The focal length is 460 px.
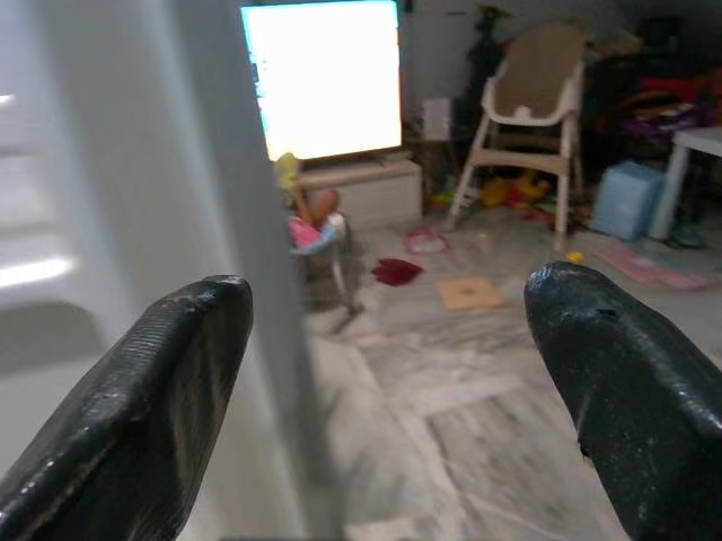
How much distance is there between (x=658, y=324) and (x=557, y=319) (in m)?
0.018

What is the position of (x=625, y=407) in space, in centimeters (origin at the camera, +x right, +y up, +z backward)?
(3.9, -2.1, -6.9)

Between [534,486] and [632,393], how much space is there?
1034 millimetres

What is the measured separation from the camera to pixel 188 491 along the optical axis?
7.0 cm

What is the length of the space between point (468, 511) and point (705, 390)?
99.2cm

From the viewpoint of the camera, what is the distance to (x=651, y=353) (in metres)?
0.065

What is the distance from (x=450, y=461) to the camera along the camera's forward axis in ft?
3.329

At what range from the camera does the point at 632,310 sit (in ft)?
0.239

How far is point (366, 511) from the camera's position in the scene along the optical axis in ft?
3.054

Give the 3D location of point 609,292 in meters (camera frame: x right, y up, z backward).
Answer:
(0.042, -0.004, -0.079)

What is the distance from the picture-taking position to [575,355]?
8.1cm

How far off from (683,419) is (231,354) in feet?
0.237

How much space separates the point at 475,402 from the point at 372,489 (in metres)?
0.350

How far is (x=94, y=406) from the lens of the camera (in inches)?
2.26

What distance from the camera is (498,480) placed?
3.178 ft

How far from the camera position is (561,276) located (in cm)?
9.1

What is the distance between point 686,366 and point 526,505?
101.6cm

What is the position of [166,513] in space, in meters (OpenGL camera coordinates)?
(-0.028, -0.035, -0.065)
